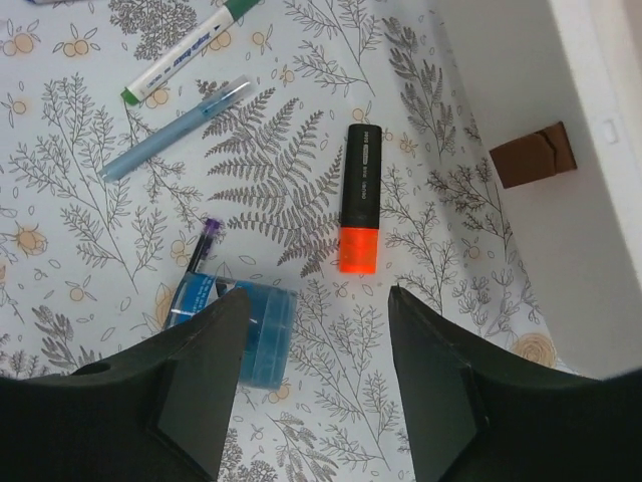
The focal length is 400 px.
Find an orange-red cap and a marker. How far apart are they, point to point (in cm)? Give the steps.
Orange-red cap: at (357, 248), depth ≈ 27.3 cm
Marker: at (362, 173), depth ≈ 27.4 cm
Offset in the image plane ≈ 5.2 cm
Depth offset = 27.4 − 27.3 = 0.1 cm
Straight-line distance = √(offset in the image plane² + depth offset²) = √(5.2² + 0.1²) = 5.2 cm
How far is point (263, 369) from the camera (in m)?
0.225
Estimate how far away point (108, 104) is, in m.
0.270
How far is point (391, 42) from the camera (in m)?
0.286
